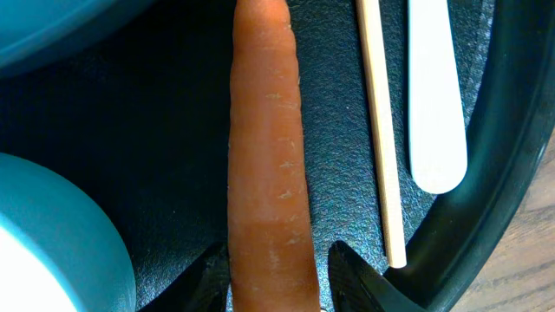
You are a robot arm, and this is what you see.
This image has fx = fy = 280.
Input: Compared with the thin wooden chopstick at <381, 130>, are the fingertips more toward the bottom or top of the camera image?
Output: bottom
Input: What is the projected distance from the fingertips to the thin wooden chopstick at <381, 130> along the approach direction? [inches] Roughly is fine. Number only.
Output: 1
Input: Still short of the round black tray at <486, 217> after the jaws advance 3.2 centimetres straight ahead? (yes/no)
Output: no
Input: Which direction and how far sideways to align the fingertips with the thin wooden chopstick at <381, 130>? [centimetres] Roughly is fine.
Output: right: 4
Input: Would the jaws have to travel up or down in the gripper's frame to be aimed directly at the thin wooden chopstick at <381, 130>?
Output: up
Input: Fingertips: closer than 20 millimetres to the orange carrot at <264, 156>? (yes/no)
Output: no
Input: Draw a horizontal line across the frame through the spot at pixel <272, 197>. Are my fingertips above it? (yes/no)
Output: no
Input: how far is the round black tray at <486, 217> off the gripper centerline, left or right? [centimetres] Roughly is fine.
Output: right: 8
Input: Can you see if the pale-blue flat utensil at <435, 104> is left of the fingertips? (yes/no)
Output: no
